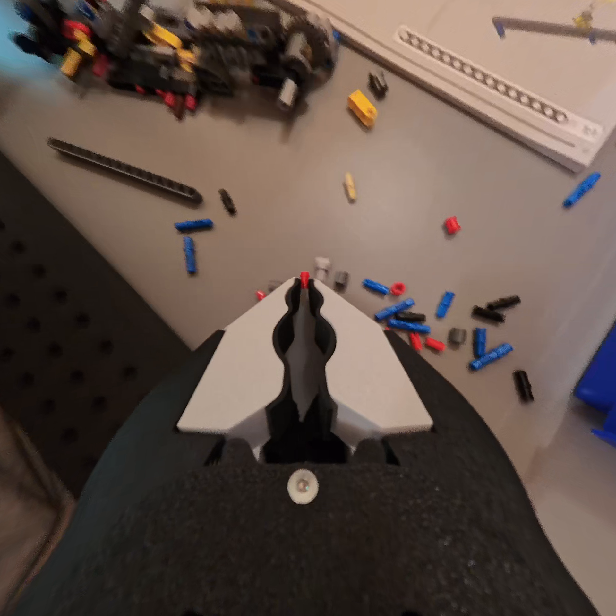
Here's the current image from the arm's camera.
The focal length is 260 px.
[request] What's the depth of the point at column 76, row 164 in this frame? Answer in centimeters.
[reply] 18.9 cm.
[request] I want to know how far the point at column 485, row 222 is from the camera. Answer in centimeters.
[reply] 16.1 cm.
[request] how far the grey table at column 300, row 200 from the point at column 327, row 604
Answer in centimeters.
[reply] 17.8 cm.
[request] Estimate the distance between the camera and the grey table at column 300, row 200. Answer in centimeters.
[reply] 17.3 cm.
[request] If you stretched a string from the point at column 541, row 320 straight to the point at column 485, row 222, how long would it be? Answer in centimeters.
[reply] 6.7 cm.
